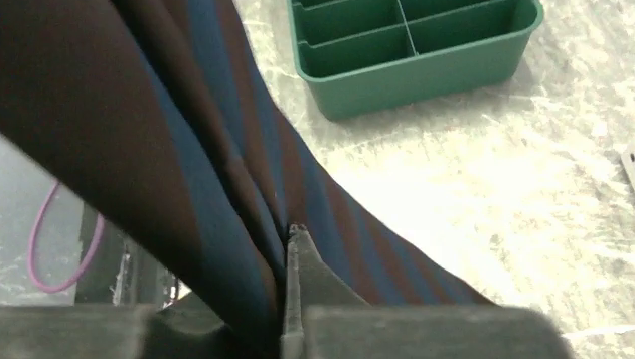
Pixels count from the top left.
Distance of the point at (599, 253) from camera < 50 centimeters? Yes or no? Yes
